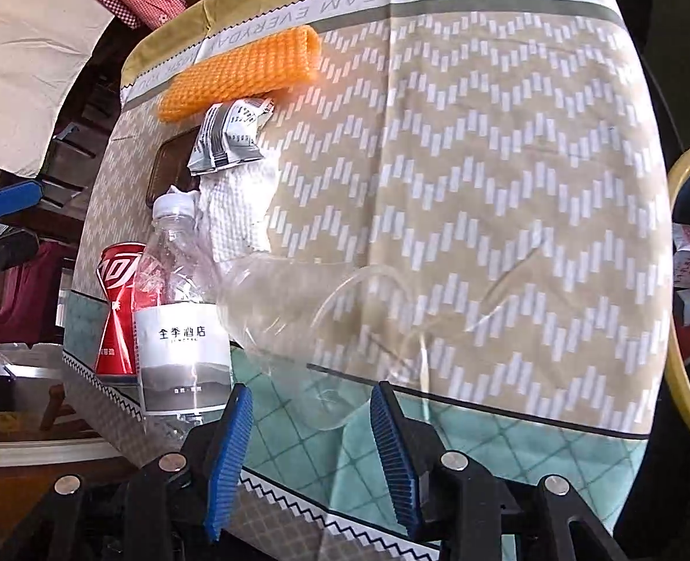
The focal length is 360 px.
Operator: How far away does the surface at (543, 255) sit from the point where this was shot?
Robot: about 161mm
Operator: Which sits in front relative to the camera, the surface at (378, 104) or the surface at (387, 373)?
Robot: the surface at (387, 373)
Operator: Estimate how far the surface at (387, 373) lies from the surface at (173, 358) in the physical scene.
Robot: about 122mm
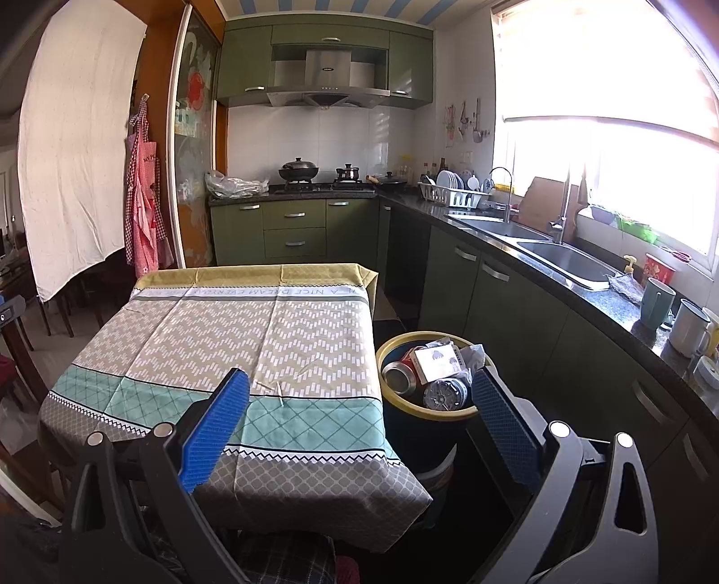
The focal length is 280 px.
Operator: How far away does the surface at (559, 294) sit from the point where this was shot?
Robot: about 521mm
Operator: Which sits in front relative to the camera, the surface at (285, 112) or the surface at (563, 122)?
Robot: the surface at (563, 122)
Operator: Estimate how far the surface at (285, 112) lies from the surface at (194, 107) in the physical scene.
Robot: about 925mm
